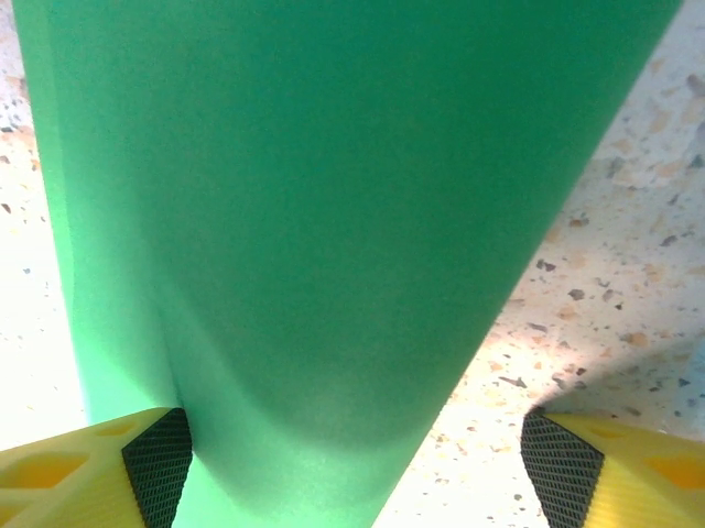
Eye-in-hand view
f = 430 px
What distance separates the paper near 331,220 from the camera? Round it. Approximately 7 cm
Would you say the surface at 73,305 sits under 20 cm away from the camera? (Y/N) Y
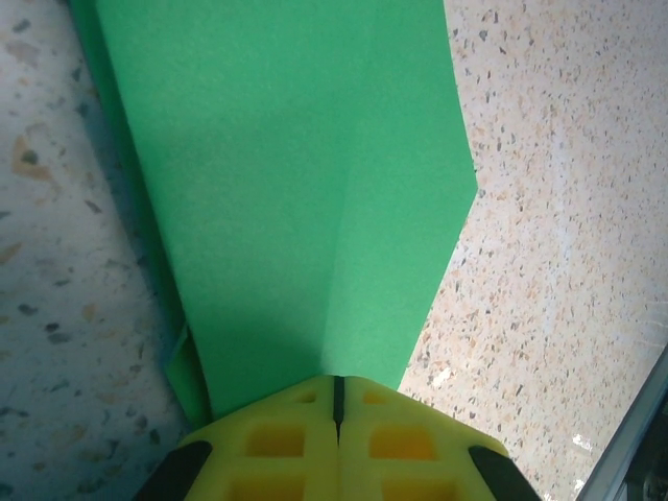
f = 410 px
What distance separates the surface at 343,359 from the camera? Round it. Approximately 10 cm
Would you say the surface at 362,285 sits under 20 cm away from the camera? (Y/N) Y
